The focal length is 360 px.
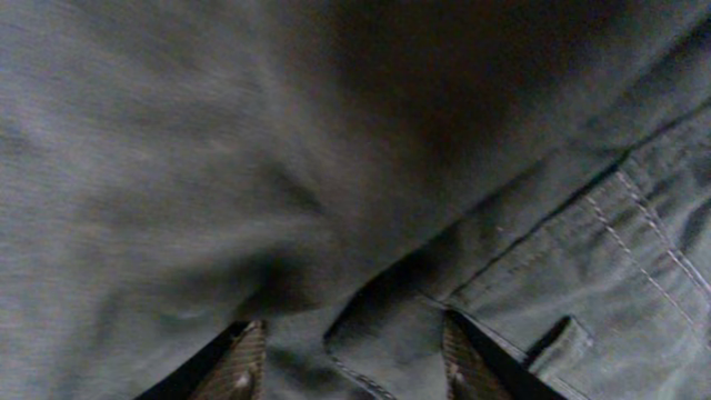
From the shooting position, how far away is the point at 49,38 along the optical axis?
0.062 m

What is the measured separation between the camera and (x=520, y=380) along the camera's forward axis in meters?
0.060

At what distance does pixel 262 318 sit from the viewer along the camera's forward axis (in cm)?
9.5

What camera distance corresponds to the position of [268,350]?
0.099 metres

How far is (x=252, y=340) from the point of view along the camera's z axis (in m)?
0.085

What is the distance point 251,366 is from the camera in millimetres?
84
